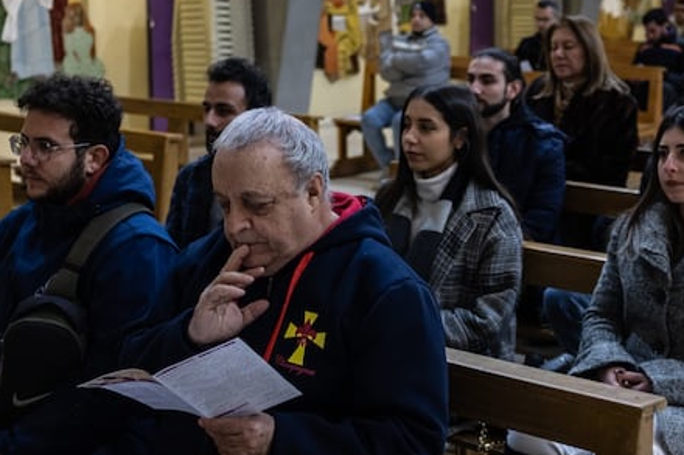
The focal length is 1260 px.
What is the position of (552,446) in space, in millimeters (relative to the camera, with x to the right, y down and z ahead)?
(487, 507, 2912)

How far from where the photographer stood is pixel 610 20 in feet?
56.2

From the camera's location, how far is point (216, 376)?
2013 mm

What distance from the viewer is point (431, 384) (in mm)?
2224

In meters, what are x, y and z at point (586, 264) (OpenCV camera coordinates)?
(0.70, 0.11, 3.61)

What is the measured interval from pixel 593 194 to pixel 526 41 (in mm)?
4363

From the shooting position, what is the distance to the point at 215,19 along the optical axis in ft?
33.2

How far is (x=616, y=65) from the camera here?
982 centimetres

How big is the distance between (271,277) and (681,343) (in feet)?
4.09

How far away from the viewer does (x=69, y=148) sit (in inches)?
115

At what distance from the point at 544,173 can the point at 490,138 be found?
0.25 metres

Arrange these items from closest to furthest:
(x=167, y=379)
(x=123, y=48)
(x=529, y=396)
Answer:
1. (x=167, y=379)
2. (x=529, y=396)
3. (x=123, y=48)

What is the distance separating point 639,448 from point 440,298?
1.24 metres

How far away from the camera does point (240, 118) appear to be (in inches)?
93.3

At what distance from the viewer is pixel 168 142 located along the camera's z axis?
5.79 m

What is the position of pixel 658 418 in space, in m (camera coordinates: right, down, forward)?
(0.73, 0.44, 2.91)

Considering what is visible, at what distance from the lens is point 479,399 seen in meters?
2.53

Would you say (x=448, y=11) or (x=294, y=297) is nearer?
(x=294, y=297)

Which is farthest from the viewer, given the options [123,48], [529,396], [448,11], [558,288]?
[448,11]

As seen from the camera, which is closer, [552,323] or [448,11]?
[552,323]

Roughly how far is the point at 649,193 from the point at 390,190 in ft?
2.65

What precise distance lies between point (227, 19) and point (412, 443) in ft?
27.4

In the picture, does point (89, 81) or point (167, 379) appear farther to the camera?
point (89, 81)
